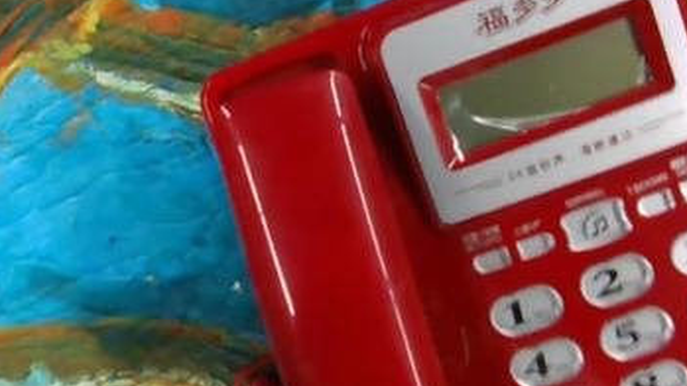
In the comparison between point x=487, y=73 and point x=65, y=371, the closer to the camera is point x=487, y=73.
